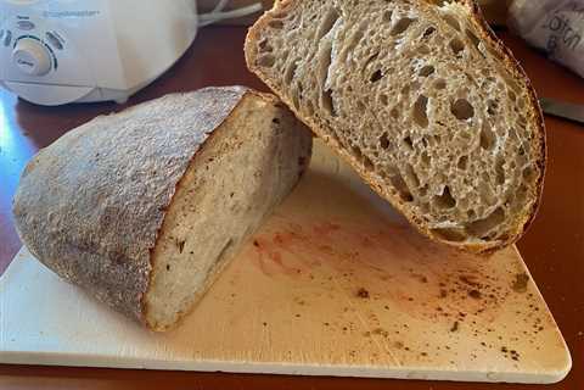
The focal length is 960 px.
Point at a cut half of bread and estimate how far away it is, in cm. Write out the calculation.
Location: (159, 196)
Edge pixels: (35, 255), (303, 126)
Span in pixels = sqrt((303 - 35)**2 + (255 - 126)**2) = 297 px
Physical span ~ 21.2 cm
Depth = focal length * physical span / span in pixels = 960 * 21.2 / 297 = 68.5 cm
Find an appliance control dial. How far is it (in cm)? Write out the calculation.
Location: (32, 57)
Edge pixels: (16, 44), (49, 71)
Span in pixels = sqrt((49 - 16)**2 + (71 - 44)**2) = 43 px
Physical span ~ 3.8 cm
Depth = focal length * physical span / span in pixels = 960 * 3.8 / 43 = 84.8 cm
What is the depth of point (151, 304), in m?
0.657
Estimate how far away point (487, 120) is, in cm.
67.9
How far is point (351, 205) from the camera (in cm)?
79.0
